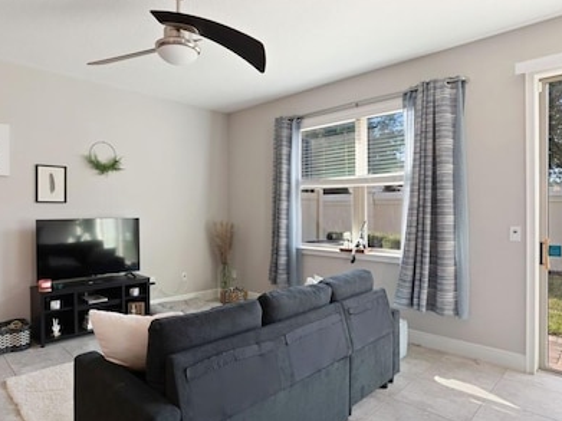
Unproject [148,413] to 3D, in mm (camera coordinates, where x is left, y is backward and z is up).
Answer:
(502, -1374, -756)

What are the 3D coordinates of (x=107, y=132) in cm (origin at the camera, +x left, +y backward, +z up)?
(206, -421, 91)

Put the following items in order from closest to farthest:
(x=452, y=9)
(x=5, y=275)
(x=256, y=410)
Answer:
1. (x=256, y=410)
2. (x=452, y=9)
3. (x=5, y=275)

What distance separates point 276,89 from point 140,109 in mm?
1711

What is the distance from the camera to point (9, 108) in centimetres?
344

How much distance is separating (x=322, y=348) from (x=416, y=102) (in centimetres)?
256

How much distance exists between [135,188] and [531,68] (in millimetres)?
4090

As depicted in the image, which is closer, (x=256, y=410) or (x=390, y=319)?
(x=256, y=410)

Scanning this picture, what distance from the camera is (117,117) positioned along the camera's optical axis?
429cm

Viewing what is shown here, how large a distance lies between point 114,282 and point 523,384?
3.69m

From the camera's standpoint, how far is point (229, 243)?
17.7 ft

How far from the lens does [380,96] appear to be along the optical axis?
4009mm

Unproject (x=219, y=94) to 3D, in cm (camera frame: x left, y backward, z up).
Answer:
(80, -463, 146)

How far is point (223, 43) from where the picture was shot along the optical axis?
223 cm

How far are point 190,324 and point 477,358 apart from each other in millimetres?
2855

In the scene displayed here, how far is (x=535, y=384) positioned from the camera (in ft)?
9.91

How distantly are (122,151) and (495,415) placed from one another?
424 centimetres

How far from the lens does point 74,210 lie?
395 cm

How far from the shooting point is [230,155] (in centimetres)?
561

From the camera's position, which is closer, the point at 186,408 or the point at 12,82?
the point at 186,408

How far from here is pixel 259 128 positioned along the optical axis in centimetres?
521

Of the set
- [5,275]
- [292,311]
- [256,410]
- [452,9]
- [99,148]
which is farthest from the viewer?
[99,148]

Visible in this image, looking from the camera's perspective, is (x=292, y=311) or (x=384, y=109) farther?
(x=384, y=109)
